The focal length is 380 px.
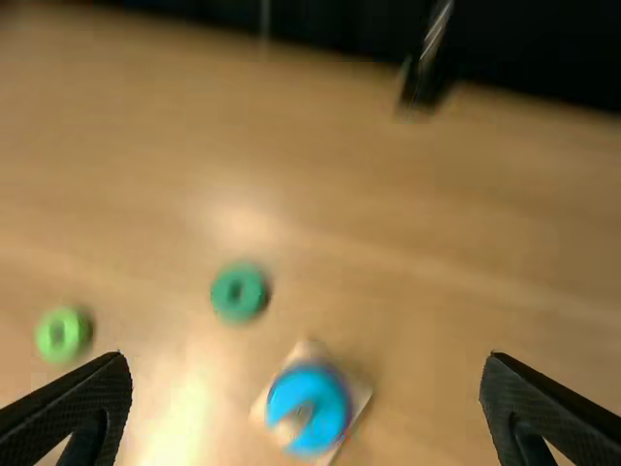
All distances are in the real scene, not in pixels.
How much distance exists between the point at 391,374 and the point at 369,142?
281mm

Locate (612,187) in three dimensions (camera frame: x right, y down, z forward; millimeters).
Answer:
(359, -55, 434)

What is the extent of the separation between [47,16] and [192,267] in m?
0.54

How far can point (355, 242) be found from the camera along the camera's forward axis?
1.436 feet

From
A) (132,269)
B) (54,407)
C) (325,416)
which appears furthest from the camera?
(132,269)

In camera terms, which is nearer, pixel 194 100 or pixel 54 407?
pixel 54 407

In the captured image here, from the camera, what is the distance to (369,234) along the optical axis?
440mm

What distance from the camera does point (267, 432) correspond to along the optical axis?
14.67 inches

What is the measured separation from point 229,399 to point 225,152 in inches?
11.86

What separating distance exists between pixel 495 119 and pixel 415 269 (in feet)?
0.76

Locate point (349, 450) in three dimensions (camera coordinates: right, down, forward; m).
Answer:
(0.044, 0.209, 0.361)

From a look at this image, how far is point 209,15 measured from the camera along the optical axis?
610mm

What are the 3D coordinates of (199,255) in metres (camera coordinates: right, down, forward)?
(-0.125, 0.025, 0.449)

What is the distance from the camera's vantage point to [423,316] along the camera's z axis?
1.315ft

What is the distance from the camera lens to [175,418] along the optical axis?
38.5cm

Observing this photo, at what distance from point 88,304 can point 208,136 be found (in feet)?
0.85

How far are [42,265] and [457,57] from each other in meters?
0.63

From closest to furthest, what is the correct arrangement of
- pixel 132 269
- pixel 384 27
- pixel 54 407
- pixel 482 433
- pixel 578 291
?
pixel 54 407 < pixel 482 433 < pixel 578 291 < pixel 132 269 < pixel 384 27

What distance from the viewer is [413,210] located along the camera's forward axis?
44.6 centimetres

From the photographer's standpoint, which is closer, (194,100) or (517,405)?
(517,405)

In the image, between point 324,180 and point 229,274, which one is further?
point 324,180

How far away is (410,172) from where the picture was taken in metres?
0.46

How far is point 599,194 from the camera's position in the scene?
1.419ft
